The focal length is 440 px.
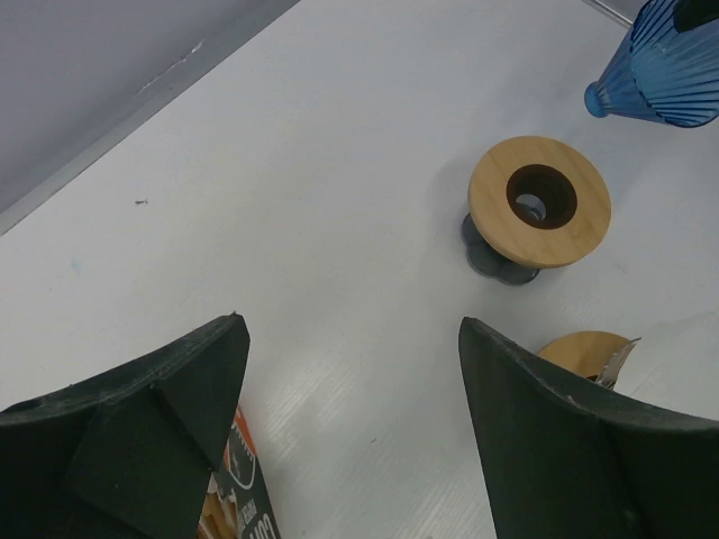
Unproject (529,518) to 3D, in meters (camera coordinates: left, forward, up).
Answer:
(-0.031, 0.082, -0.046)

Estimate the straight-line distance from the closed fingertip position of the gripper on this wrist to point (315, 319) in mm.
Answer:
270

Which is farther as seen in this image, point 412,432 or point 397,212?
point 397,212

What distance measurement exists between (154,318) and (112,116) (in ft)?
0.767

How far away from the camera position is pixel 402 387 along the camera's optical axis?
400 millimetres

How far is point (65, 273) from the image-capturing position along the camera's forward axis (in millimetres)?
414

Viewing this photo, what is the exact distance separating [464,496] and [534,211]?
254 mm

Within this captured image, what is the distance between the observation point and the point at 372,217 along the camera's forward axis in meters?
0.453

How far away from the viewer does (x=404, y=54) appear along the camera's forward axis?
0.525 m

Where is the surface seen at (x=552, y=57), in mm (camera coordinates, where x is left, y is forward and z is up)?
(-232, 538, 267)

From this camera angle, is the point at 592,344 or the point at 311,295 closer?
the point at 592,344

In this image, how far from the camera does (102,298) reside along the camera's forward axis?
0.408m

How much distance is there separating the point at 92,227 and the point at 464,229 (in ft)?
1.215

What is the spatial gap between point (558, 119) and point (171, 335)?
18.90 inches

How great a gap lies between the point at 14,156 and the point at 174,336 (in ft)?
0.768

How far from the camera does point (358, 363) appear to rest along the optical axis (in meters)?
0.405

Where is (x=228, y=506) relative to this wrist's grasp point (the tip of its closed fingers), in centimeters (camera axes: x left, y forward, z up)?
(7.8, 11.6, -12.6)

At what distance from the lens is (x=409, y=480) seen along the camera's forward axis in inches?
14.80

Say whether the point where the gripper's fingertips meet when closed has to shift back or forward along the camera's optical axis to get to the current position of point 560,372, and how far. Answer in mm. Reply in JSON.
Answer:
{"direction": "back", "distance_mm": 56}

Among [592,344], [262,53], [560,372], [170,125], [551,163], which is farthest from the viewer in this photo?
[262,53]

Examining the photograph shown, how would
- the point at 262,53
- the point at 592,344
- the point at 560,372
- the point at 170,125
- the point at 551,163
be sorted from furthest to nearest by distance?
the point at 262,53
the point at 170,125
the point at 551,163
the point at 592,344
the point at 560,372

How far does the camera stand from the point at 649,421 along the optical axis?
0.206ft

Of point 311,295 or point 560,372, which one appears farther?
point 311,295

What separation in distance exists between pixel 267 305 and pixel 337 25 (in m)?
0.359

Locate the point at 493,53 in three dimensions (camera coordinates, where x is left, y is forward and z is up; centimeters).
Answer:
(-15.9, 53.5, 27.1)

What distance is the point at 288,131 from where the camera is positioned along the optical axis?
0.480m

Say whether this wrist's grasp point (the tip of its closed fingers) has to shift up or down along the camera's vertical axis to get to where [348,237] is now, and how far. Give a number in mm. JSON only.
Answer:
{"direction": "up", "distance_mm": 53}
